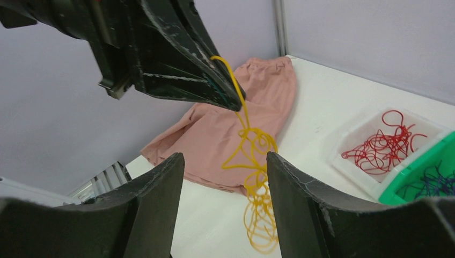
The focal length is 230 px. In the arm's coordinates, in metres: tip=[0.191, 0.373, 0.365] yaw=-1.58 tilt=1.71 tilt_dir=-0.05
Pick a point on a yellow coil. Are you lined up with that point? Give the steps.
Yellow coil: at (259, 225)
Spot straight below the gripper: below the picture
Gap right in the picture ≈ -0.026 m
Gap up in the picture ≈ 0.115 m
Picture right, in the arm's axes = (cos(yaw), sin(yaw)) = (cos(-1.58), sin(-1.58)) = (-0.009, -1.000)
Picture up, in the arm's axes = (-sin(yaw), cos(yaw)) = (1.000, -0.009)
Move = gap right × picture right + gap up × picture up = -0.026 × (-0.009, -1.000) + 0.115 × (1.000, -0.009) = (0.115, 0.025) m
Goal = tip + move = (0.191, 0.373) + (0.115, 0.025) = (0.306, 0.398) m
Length of the move = √(0.115² + 0.025²) = 0.118 m
Lined up (within 0.02 m)? 0.118 ≥ 0.02, so no
